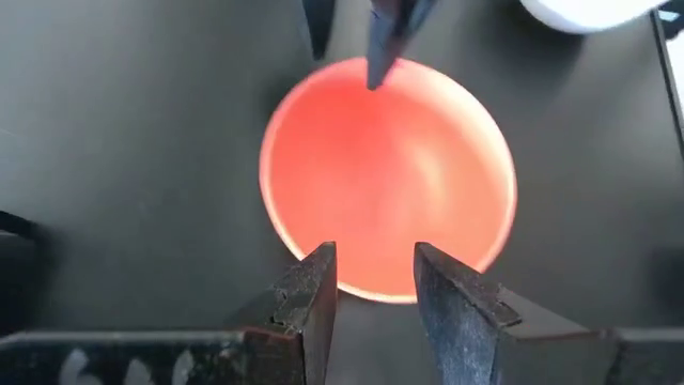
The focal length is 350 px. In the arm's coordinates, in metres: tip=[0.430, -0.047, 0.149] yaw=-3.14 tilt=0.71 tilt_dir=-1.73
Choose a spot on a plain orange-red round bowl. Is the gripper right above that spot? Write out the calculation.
Plain orange-red round bowl: pixel (388, 172)
Going straight down, the gripper lands at: (345, 281)
Offset right in the picture ~ 0.041 m
Offset up in the picture ~ 0.090 m
Picture right, in the arm's axes = (cos(yaw), sin(yaw)) = (cos(-3.14), sin(-3.14)) = (-1.000, -0.002)
Picture up, in the arm's axes = (-sin(yaw), cos(yaw)) = (0.002, -1.000)
Move = offset right * picture right + offset up * picture up = 0.041 * (-1.000, -0.002) + 0.090 * (0.002, -1.000) = (-0.041, -0.090) m
New position = tip + move = (0.430, -0.047) + (-0.041, -0.090) = (0.389, -0.137) m
Length of the move = sqrt((-0.041)**2 + (-0.090)**2) = 0.099 m
Lined up (within 0.02 m)? 0.099 >= 0.02, so no
